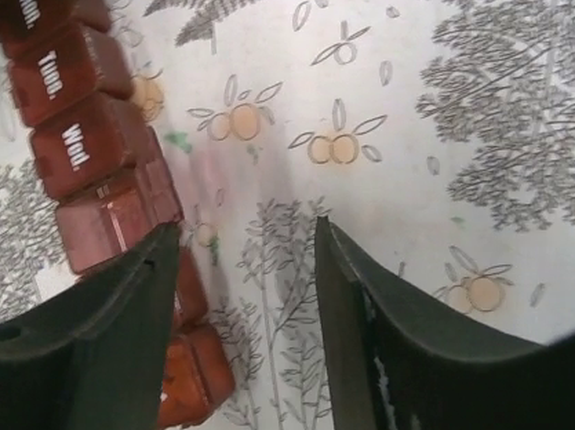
Measured sideways from the fingers, the position of the containers near (79, 126) is 5.9 centimetres to the left.
Only counting the approach direction, the containers near (79, 126) is forward of the fingertip plane by 5.1 centimetres.
